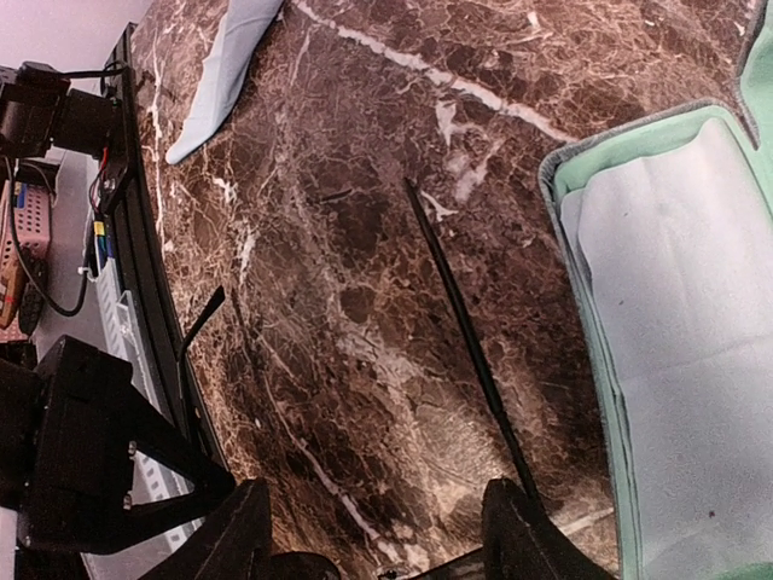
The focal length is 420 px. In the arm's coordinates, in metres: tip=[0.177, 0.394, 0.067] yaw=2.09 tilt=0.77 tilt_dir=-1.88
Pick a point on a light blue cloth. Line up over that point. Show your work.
Light blue cloth: pixel (248, 18)
Going straight down, the gripper lands at: (462, 447)
Offset right in the picture ≈ -0.120 m
Offset up in the picture ≈ 0.233 m
Picture right, in the arm's axes = (cos(yaw), sin(yaw)) = (cos(2.09), sin(2.09)) = (-0.496, 0.868)
Picture up, in the arm's axes = (-sin(yaw), cos(yaw)) = (-0.868, -0.496)
Move = offset right × picture right + offset up × picture up = -0.120 × (-0.496, 0.868) + 0.233 × (-0.868, -0.496) = (-0.143, -0.220) m
Target = tip + move = (0.177, 0.394) + (-0.143, -0.220) = (0.034, 0.174) m
Distance to move = √((-0.143)² + (-0.220)²) = 0.262 m
Lined up before moving (within 0.02 m)? 0.262 ≥ 0.02, so no
